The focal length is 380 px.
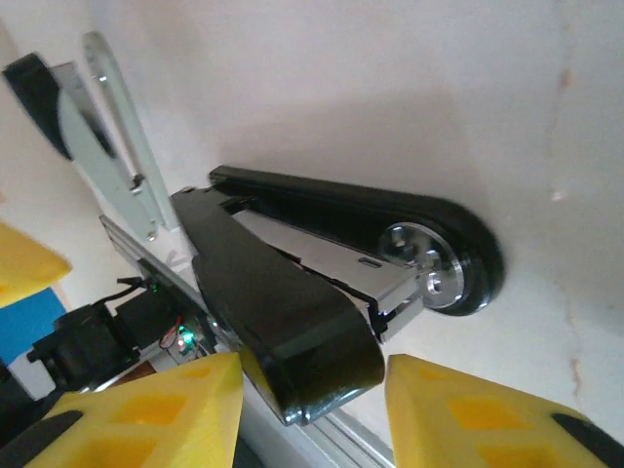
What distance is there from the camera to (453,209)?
0.338 ft

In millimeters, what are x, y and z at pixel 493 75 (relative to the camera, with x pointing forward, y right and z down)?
(81, 39, -34)

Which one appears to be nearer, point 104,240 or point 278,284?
point 278,284

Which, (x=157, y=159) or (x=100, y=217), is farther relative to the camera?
(x=100, y=217)

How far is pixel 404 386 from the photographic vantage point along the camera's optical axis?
0.254ft

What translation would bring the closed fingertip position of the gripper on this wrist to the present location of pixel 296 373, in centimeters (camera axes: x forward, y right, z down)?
(-1.1, -0.4, -0.3)

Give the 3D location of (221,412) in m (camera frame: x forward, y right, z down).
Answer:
(0.074, -0.017, 0.035)

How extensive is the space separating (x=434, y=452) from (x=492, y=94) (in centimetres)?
7.2

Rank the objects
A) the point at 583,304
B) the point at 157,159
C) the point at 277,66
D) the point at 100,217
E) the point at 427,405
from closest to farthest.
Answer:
1. the point at 427,405
2. the point at 583,304
3. the point at 277,66
4. the point at 157,159
5. the point at 100,217

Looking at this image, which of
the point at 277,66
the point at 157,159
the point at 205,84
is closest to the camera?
the point at 277,66

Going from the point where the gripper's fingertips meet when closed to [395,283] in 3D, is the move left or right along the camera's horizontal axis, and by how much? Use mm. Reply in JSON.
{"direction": "right", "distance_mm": 22}

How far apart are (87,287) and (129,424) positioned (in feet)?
2.500

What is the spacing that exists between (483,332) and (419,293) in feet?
0.085

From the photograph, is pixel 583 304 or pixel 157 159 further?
pixel 157 159

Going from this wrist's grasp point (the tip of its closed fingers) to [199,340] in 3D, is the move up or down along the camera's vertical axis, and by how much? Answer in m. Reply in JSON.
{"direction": "down", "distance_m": 0.097}

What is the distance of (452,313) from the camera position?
4.53 inches

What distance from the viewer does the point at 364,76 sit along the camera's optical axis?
0.106m

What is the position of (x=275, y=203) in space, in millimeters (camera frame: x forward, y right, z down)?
(165, -15, -13)

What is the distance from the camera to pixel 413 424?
0.233 feet

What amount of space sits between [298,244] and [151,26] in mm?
142

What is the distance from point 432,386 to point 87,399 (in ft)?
0.207

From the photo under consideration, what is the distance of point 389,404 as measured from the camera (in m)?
0.091

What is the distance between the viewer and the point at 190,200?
18.4 centimetres

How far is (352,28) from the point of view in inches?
4.00

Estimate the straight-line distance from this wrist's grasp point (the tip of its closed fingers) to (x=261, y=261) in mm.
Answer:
38

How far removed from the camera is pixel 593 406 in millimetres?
101

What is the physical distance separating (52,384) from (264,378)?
410 millimetres
